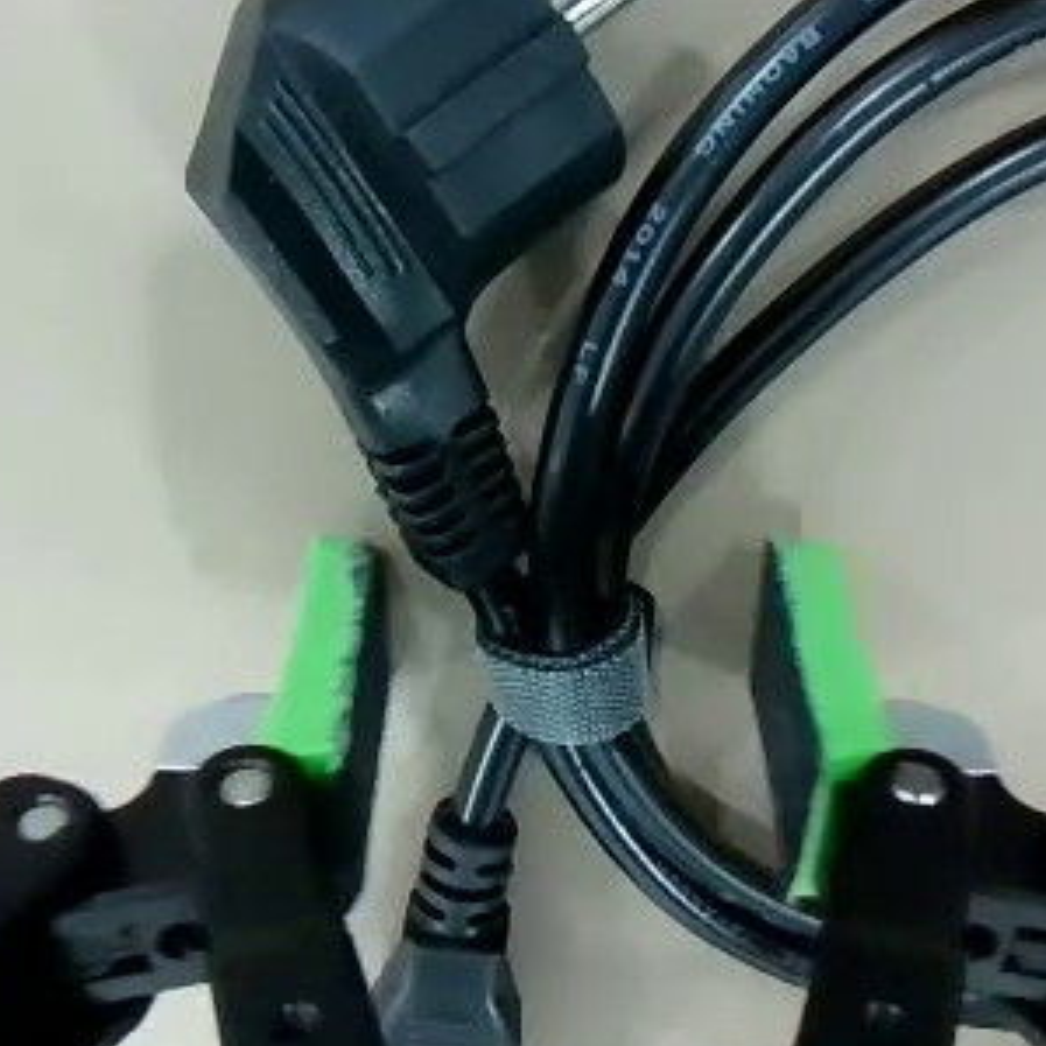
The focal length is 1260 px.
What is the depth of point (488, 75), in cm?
10.8
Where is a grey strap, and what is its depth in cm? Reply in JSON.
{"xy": [557, 690], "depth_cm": 13.5}
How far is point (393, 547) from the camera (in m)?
0.153
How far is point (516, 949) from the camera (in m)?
0.170
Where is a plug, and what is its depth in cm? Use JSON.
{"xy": [404, 148], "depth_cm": 10.8}
